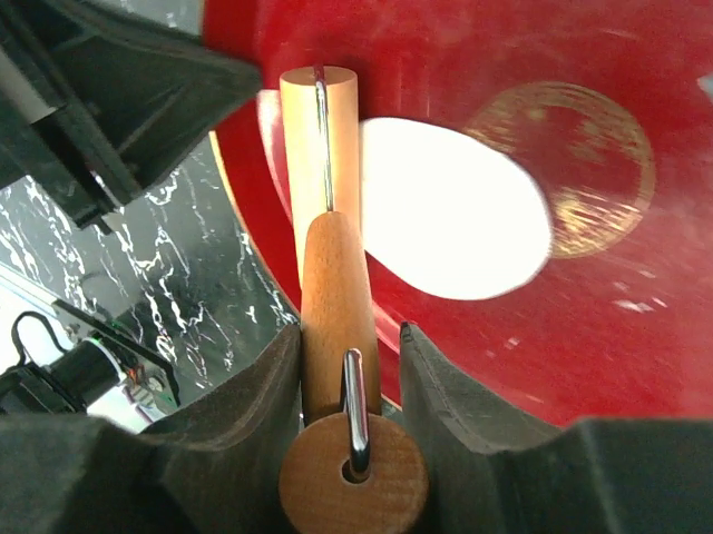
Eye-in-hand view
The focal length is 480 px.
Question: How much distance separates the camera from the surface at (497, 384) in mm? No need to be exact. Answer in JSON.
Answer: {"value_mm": 255}

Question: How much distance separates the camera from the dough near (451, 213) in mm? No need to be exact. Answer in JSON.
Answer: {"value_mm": 211}

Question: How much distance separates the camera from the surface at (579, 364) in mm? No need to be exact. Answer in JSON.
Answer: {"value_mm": 220}

